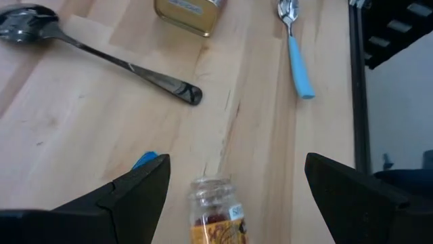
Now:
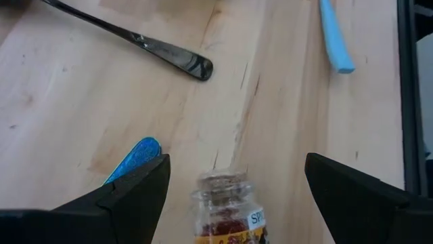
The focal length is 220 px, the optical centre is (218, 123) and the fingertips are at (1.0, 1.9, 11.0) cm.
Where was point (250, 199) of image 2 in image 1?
[231, 197]
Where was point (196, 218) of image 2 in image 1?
[190, 213]
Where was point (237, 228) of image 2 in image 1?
[222, 219]
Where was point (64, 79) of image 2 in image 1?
[80, 105]
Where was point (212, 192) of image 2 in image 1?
[202, 192]
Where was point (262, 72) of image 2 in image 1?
[242, 98]
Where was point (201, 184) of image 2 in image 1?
[194, 187]
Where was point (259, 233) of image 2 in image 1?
[238, 223]
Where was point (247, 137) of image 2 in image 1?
[230, 152]
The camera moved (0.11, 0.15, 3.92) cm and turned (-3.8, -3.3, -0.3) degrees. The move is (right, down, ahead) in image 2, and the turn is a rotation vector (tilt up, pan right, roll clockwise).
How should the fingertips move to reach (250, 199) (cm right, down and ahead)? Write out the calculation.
Match in image 1: (231, 197)
Lens distortion: small
Corrected for the turn = (231, 197) rotated by (3.8, 3.3, 0.3) degrees = (243, 182)
Shift in y = 182 − 199 = -17 px
Pixels from centre = 182 − 123 = 59 px
Depth = (focal length × move down − pixels from centre × move ahead) ÷ shift = (220 × 0.15 − 59 × 3.92) ÷ (-17) = (33 − 231.28) ÷ (-17) = -198.28 ÷ (-17) = 11.7 cm
Right of the camera = (x − centre x) × depth ÷ focal length = (250 − 218) × 11.7 ÷ 220 = 1.7 cm
Down from the camera = (y − centre y) × depth ÷ focal length = (199 − 123) × 11.7 ÷ 220 = 4.0 cm
Offset = (right, down, depth) − fingertips = (1.7, 4.0, 11.7) − (1.0, 1.9, 11.0) = (0.7, 2.1, 0.7) cm
If I closed now, would that point be between the fingertips? no
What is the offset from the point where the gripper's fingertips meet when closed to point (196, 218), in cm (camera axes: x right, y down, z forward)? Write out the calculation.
Match in image 1: (190, 213)
Lens distortion: small
Corrected for the turn = (190, 213) rotated by (3.8, 3.3, 0.3) degrees = (203, 196)
Shift in y = 196 − 218 = -22 px
Pixels from centre = 196 − 123 = 73 px
Depth = (focal length × move down − pixels from centre × move ahead) ÷ shift = (220 × 0.15 − 73 × 3.92) ÷ (-22) = (33 − 286.16) ÷ (-22) = -253.16 ÷ (-22) = 11.5 cm
Right of the camera = (x − centre x) × depth ÷ focal length = (196 − 218) × 11.5 ÷ 220 = -1.1 cm
Down from the camera = (y − centre y) × depth ÷ focal length = (218 − 123) × 11.5 ÷ 220 = 5.0 cm
Offset = (right, down, depth) − fingertips = (-1.1, 5.0, 11.5) − (1.0, 1.9, 11.0) = (-2.1, 3.1, 0.5) cm
If I closed now, would that point be between the fingertips? no
